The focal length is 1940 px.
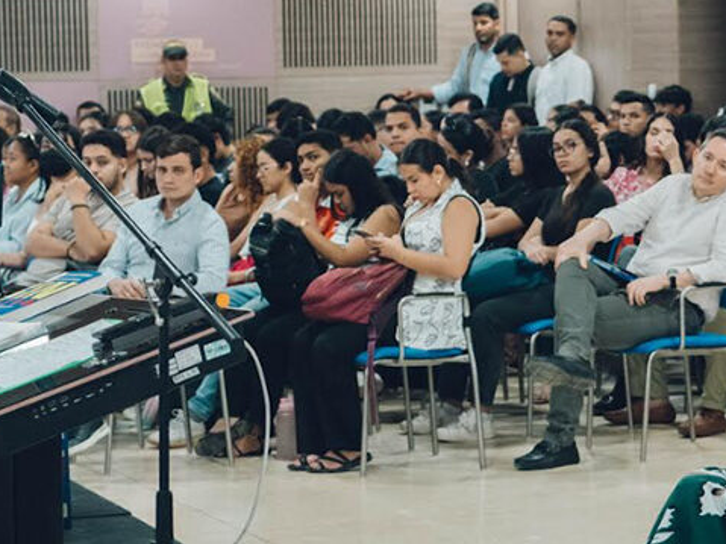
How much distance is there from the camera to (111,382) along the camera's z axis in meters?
3.49

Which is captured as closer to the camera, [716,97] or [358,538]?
[358,538]

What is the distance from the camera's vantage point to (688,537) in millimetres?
4218

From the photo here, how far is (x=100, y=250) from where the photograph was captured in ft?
27.9

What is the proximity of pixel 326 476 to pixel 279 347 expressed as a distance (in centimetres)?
60

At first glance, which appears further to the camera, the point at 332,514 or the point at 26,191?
the point at 26,191

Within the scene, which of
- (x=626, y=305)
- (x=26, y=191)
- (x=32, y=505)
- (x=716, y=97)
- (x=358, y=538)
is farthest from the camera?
(x=716, y=97)

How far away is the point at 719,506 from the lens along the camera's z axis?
4.21 metres

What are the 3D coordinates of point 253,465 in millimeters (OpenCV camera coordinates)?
(-436, 775, 7778)

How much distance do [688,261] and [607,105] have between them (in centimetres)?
739

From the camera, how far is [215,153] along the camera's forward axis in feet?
35.8

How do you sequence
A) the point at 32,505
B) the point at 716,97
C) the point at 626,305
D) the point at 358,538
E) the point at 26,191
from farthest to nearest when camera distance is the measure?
the point at 716,97 > the point at 26,191 > the point at 626,305 > the point at 358,538 > the point at 32,505

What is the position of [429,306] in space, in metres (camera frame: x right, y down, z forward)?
(0.26, 0.13, 7.46)

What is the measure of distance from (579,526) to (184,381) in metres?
3.18

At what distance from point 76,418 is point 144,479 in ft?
13.7

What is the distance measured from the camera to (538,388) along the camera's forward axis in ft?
30.2

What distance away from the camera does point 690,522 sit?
421 cm

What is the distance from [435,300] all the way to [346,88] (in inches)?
352

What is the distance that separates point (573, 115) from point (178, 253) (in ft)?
10.8

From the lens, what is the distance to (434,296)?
737cm

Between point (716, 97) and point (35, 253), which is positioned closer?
point (35, 253)

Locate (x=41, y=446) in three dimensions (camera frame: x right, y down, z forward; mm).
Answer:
(-639, 347, 3882)

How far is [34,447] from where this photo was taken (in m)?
3.88
